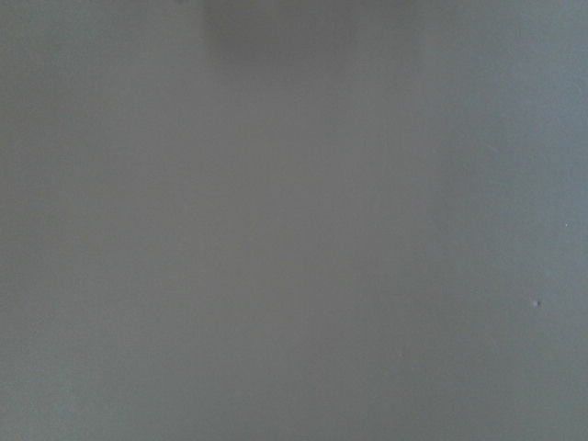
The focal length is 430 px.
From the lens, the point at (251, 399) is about 31.1 centimetres away.
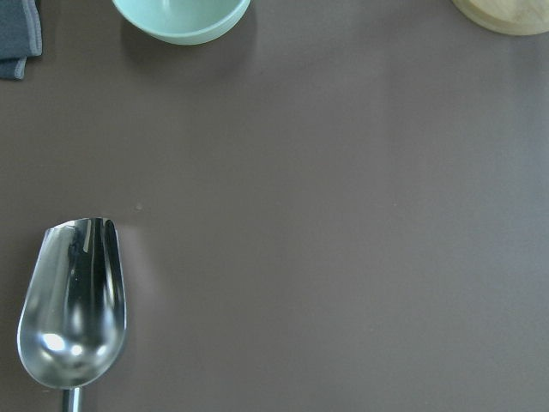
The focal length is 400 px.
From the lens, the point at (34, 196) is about 39.0 centimetres away.
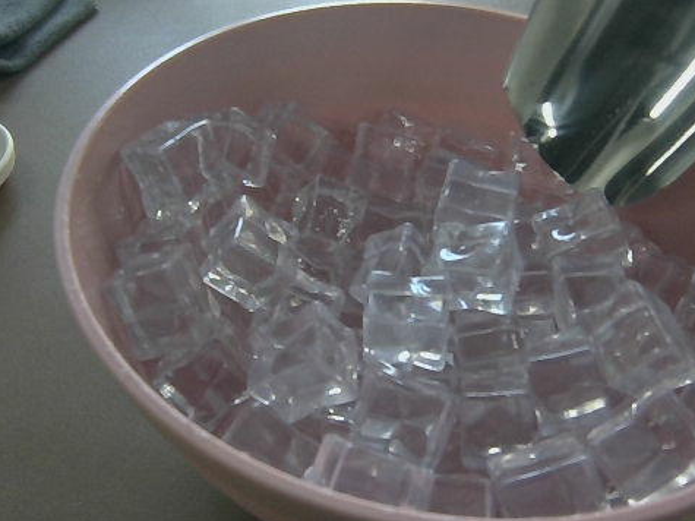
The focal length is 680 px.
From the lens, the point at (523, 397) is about 19.2 centimetres away.
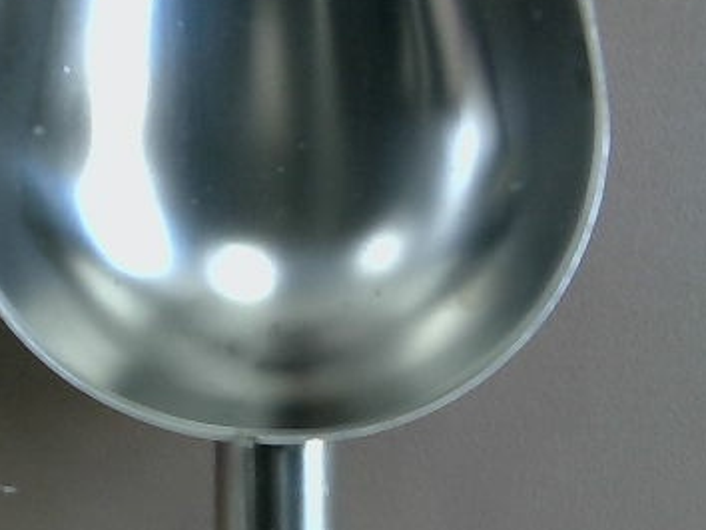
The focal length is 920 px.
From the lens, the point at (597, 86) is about 15.7 centimetres away.
